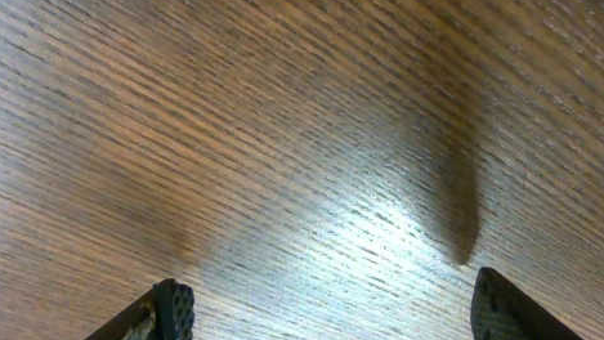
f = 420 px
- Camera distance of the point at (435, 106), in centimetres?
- Maybe 7.7 centimetres.
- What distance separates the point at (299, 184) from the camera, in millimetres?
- Approximately 87 millimetres.
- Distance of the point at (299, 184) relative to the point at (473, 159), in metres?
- Close to 0.036 metres.
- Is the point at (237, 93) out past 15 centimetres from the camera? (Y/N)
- N
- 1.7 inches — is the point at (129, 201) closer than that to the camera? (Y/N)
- N
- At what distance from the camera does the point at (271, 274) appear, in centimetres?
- The depth is 10.4 centimetres.
